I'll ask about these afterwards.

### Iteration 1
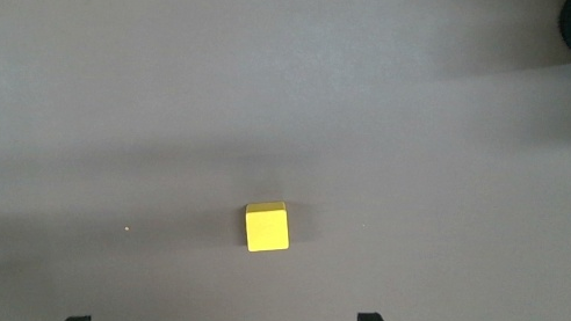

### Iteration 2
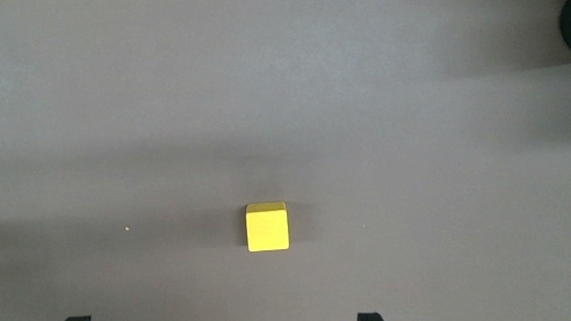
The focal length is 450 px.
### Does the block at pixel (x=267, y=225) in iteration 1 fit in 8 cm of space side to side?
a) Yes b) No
a

